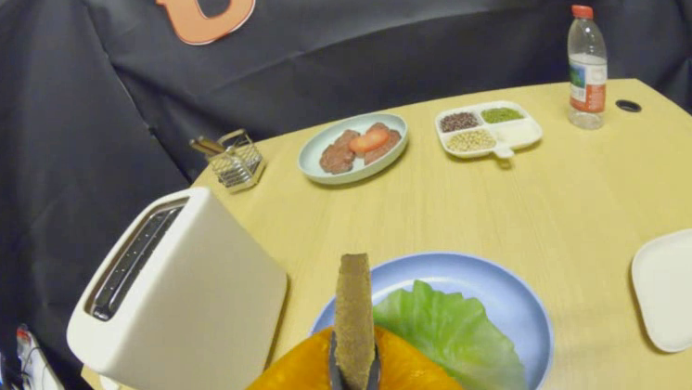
Is it the white toaster at (182, 303) or the wooden table at (581, 201) that's farther from the camera? Answer: the wooden table
What depth would a depth sensor at the camera report for the green lettuce leaf at (455, 335)? Answer: about 0.183 metres
Check whether the distance from the camera to the surface at (438, 291) is below 0.13 metres. Answer: no
